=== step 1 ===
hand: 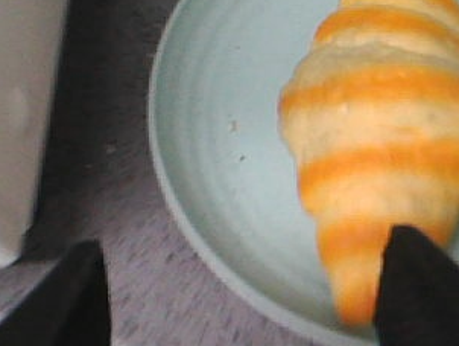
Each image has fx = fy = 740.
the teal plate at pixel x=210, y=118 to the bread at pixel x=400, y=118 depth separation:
5.6 centimetres.
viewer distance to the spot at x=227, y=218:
28.7 centimetres.
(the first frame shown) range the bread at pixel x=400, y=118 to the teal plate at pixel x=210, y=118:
8.6 centimetres.
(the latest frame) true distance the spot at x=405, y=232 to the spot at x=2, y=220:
17.2 centimetres.
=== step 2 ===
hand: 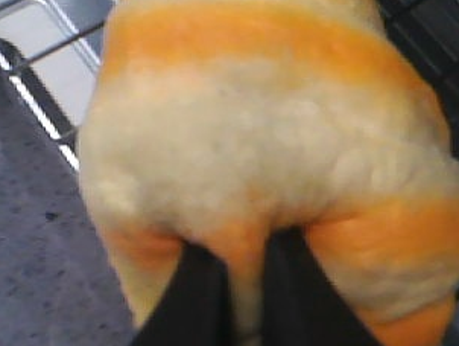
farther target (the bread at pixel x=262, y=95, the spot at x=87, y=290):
The spot at x=87, y=290.
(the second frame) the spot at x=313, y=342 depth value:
8.3 centimetres.
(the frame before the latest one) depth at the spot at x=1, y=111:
24.8 centimetres.
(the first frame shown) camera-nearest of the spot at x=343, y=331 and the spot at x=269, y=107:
The spot at x=343, y=331.
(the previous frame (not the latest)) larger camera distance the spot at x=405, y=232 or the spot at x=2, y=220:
The spot at x=2, y=220.
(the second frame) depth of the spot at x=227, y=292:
10.1 centimetres.
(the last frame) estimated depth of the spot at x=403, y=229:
10.8 centimetres.
